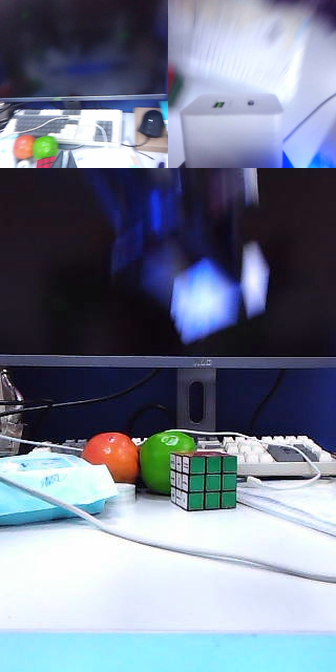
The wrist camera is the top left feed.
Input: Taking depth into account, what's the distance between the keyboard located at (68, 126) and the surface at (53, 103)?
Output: 5.5 in
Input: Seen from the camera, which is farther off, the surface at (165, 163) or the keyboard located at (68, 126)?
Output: the keyboard located at (68, 126)
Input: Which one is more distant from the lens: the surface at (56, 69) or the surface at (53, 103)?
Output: the surface at (53, 103)
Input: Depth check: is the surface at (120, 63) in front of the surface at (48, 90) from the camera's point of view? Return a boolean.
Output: true
